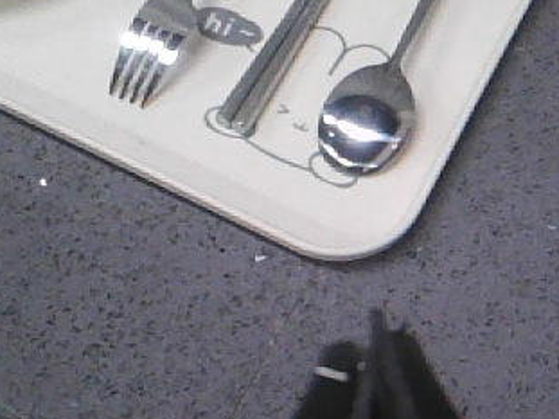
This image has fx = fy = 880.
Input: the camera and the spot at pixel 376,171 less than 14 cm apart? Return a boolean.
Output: false
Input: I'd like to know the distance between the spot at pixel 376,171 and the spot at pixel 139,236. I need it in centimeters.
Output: 9.3 cm
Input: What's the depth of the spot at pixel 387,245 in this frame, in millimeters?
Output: 319 mm
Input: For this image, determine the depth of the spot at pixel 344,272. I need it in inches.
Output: 12.9 in
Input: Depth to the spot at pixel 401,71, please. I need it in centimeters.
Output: 37.1 cm
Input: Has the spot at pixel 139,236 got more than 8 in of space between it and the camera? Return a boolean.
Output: true
